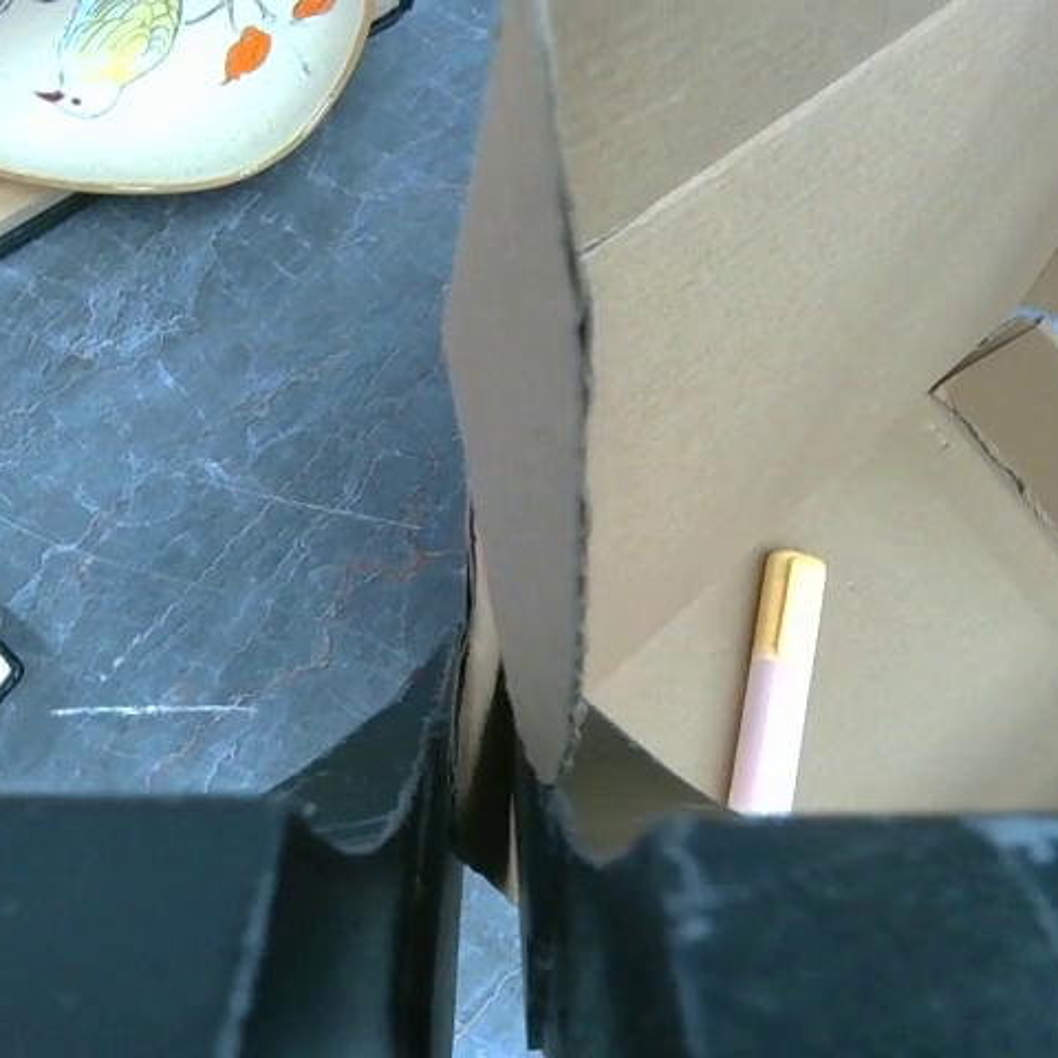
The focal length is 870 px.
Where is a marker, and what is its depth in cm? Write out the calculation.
Location: (792, 583)
Edges: (749, 679), (808, 688)
Size in the image = √((808 - 749)² + (688 - 679)²) = 60 px
Actual size ≈ 2.3 cm
Distance from the camera = focal length × actual size / size in the image = 870 × 2.3 / 60 = 33.3 cm
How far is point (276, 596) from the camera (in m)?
0.314
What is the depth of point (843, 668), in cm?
34.7
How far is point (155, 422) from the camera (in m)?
0.319
